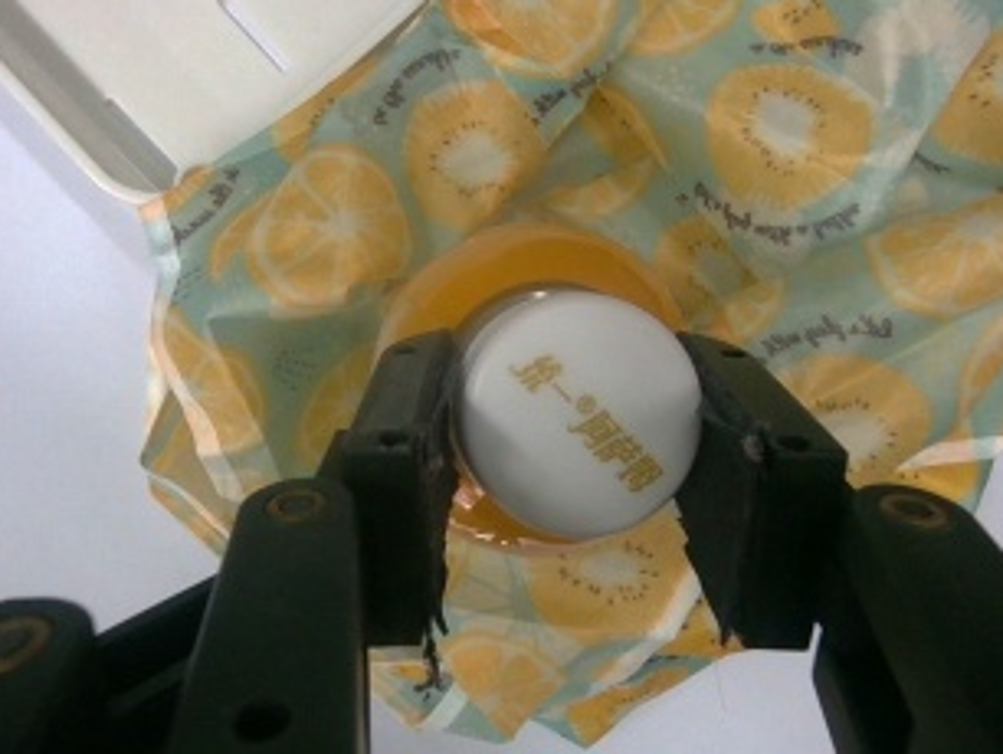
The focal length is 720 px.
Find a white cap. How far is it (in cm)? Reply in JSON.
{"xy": [581, 385], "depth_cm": 9.4}
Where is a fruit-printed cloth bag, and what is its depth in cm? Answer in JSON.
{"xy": [794, 126], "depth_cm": 20.7}
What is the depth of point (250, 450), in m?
0.223
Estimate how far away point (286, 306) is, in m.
0.185
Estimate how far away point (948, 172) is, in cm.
20.6
